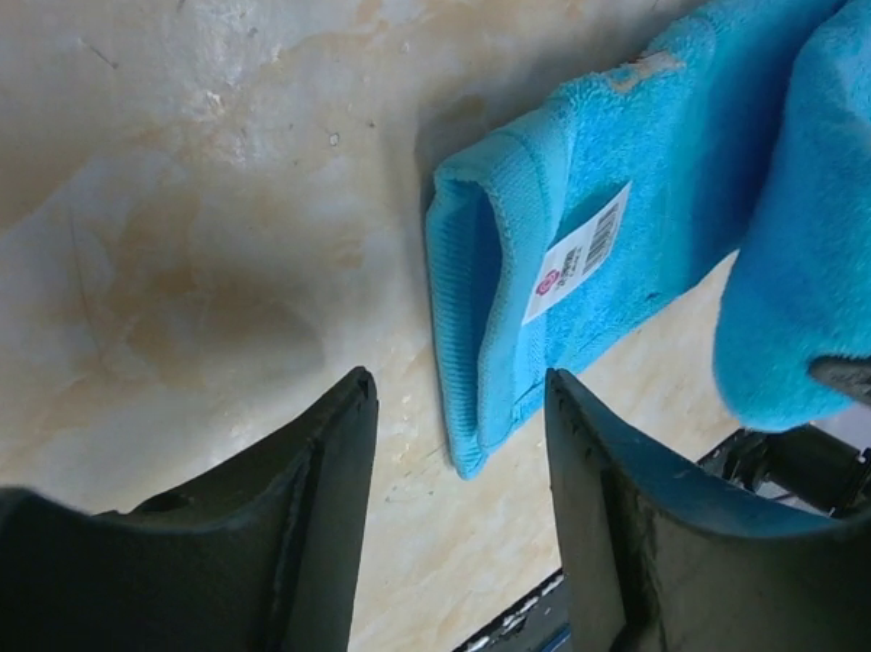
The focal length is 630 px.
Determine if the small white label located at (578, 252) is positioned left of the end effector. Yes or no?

no

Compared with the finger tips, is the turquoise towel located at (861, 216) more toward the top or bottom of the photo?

top

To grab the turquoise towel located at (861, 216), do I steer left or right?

right

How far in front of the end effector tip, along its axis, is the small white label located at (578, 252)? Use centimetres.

4.4 cm

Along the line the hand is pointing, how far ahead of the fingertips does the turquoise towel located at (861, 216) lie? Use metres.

0.036 m

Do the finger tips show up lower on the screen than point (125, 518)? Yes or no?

no

